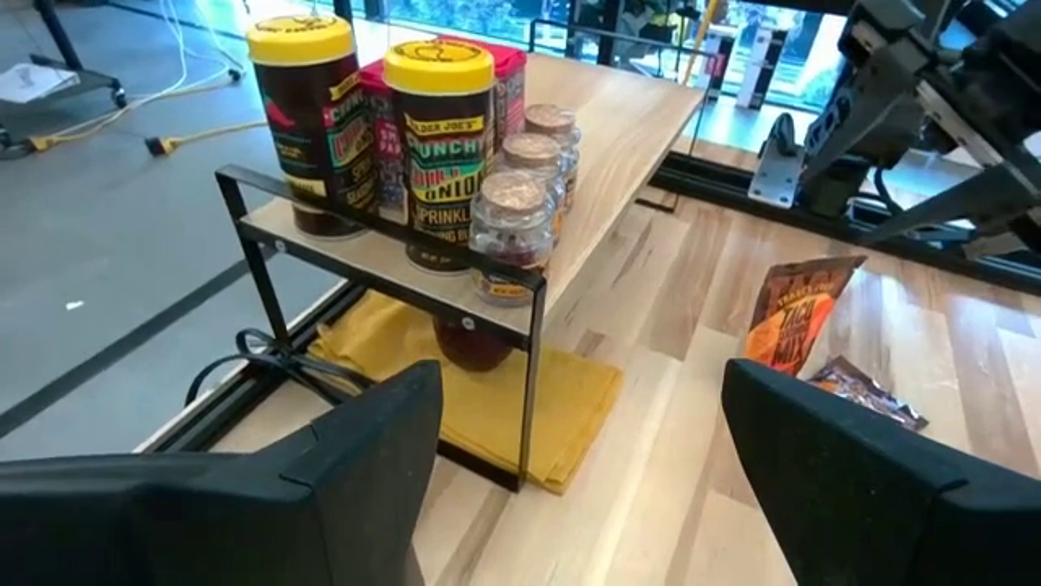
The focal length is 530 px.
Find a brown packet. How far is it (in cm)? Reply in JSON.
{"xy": [840, 376], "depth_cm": 43.4}
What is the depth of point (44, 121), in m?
2.288
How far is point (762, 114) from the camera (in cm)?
287.0
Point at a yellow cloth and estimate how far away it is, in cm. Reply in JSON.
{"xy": [381, 339], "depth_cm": 42.9}
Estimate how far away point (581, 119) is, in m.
0.451
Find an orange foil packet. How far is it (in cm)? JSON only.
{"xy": [804, 285], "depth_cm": 37.9}
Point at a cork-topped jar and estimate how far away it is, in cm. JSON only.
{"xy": [547, 119], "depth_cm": 30.1}
